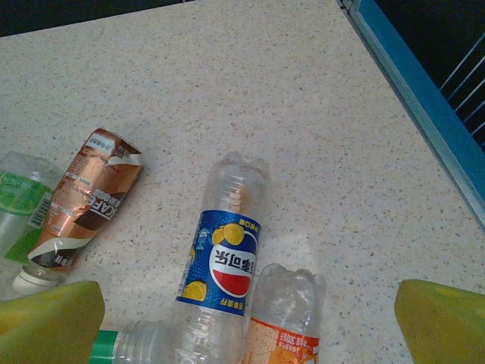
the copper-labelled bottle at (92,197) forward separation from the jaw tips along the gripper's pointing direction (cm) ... 17.1
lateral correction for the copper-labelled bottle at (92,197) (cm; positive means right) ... -14.3
